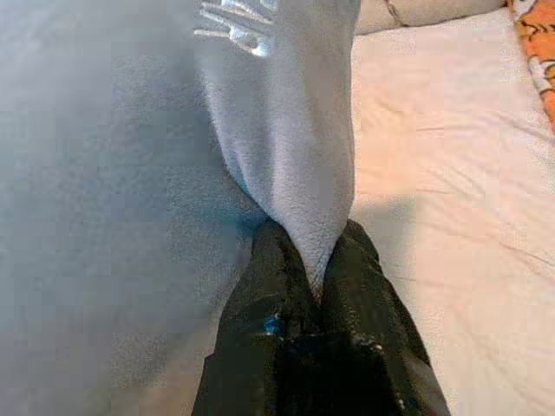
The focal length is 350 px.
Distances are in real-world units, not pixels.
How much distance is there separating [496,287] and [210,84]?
0.299 meters

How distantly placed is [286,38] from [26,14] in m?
0.081

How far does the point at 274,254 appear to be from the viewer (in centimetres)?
7.4

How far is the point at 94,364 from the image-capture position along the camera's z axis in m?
0.083

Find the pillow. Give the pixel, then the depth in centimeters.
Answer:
[286, 129], 8.9 centimeters

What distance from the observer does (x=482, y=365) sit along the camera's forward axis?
24.9cm

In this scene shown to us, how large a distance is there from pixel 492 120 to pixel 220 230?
0.506 meters

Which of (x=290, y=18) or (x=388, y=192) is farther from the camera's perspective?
(x=388, y=192)

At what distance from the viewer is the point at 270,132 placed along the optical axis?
0.089 metres

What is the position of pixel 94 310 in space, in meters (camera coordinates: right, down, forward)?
(-0.044, 0.026, 0.084)

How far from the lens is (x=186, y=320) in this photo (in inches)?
3.58

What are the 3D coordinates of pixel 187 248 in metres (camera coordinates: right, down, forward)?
(-0.024, 0.012, 0.094)

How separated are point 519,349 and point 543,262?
3.50 inches

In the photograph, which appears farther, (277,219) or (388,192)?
(388,192)

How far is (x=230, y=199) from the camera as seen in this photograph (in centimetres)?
9.5

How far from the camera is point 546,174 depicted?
37.4cm

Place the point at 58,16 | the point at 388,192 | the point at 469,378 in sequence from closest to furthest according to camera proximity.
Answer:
the point at 58,16, the point at 469,378, the point at 388,192

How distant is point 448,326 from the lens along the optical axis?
0.906 ft
